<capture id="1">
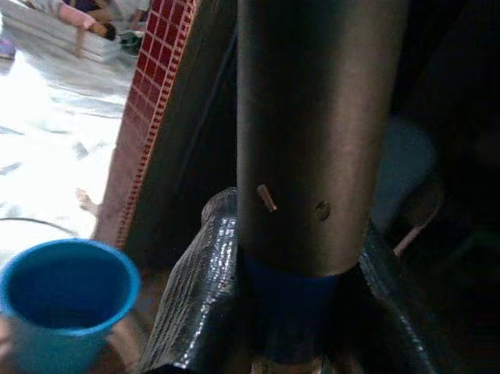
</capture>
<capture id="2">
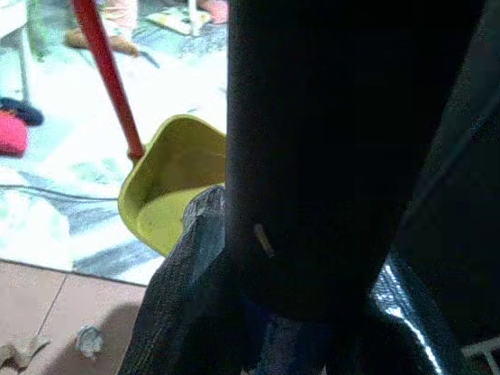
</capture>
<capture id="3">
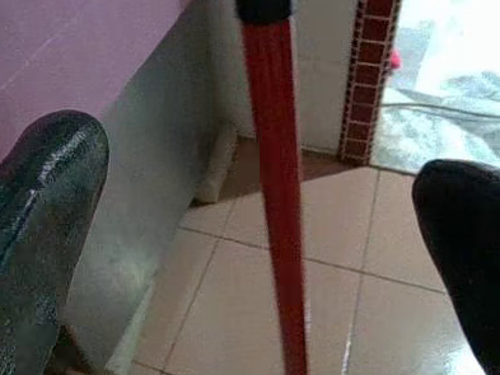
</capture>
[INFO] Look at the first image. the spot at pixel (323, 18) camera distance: 6.1 centimetres
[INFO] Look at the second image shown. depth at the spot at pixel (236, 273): 6.3 centimetres
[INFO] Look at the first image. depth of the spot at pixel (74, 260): 82.9 centimetres
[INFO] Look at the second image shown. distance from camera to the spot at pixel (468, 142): 63.8 centimetres
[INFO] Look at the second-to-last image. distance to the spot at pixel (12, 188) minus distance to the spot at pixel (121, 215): 44.0 centimetres
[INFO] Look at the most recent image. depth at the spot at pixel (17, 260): 6.4 centimetres
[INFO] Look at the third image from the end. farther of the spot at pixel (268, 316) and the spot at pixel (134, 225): The spot at pixel (134, 225)
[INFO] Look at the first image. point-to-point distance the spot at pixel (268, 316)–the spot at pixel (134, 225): 97.7 centimetres
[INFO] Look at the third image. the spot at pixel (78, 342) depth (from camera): 73.1 centimetres
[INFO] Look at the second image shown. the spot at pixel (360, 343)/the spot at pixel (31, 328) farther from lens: The spot at pixel (31, 328)
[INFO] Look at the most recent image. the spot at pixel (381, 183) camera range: 115.2 centimetres
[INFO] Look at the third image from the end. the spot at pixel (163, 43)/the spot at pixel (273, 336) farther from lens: The spot at pixel (163, 43)
